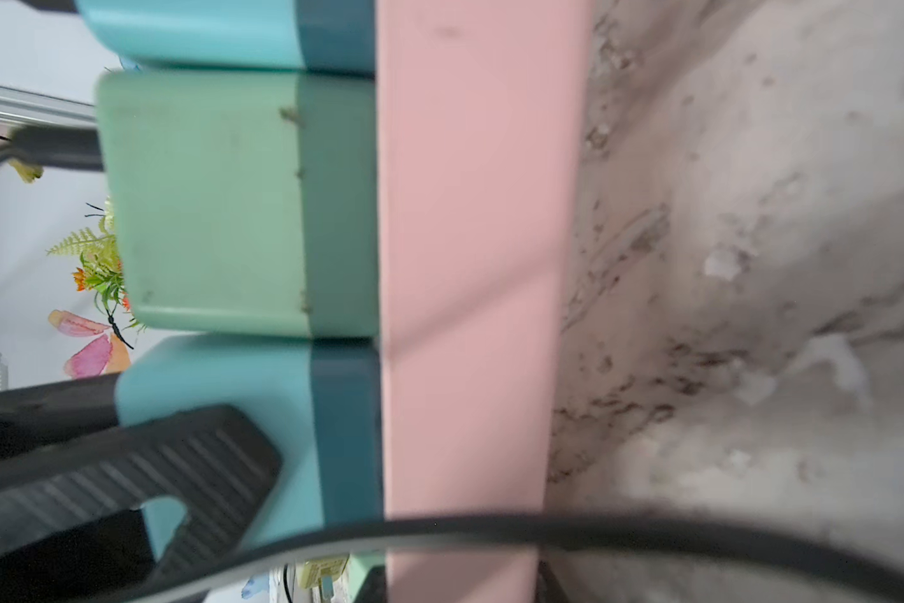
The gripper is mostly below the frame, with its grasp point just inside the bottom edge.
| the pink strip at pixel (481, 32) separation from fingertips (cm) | 10 |
